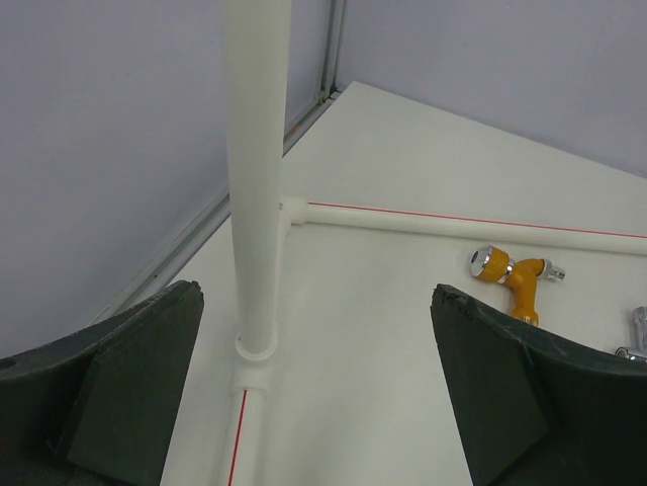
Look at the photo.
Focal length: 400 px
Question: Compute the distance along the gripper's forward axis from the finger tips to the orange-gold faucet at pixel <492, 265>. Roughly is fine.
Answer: roughly 0.17 m

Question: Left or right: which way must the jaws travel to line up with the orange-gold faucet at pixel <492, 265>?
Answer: right

